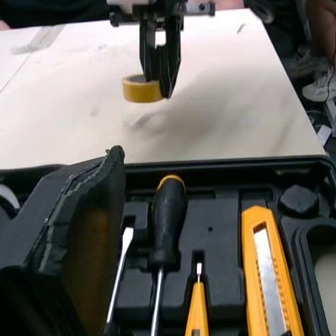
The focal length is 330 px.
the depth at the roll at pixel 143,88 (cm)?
Depth: 31.3 cm.

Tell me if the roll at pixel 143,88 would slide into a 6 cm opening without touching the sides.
Yep

